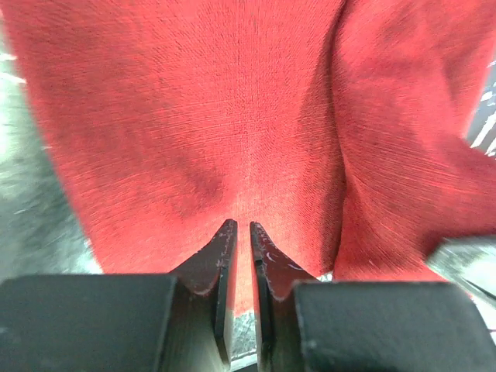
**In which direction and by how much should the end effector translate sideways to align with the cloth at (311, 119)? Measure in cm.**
Roughly 3.3 cm to the right.

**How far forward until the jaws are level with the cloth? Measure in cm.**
4.3 cm or so.

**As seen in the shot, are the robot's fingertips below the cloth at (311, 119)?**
Yes.

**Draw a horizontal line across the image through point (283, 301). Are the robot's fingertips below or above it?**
In the image, the robot's fingertips are above point (283, 301).

